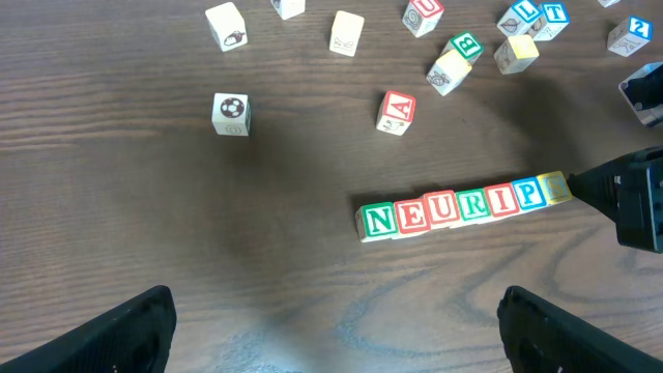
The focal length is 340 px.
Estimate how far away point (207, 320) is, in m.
0.283
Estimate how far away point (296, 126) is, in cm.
34.5
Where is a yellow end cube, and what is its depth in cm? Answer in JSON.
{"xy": [556, 187], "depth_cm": 32.7}
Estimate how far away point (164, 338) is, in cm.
9.3
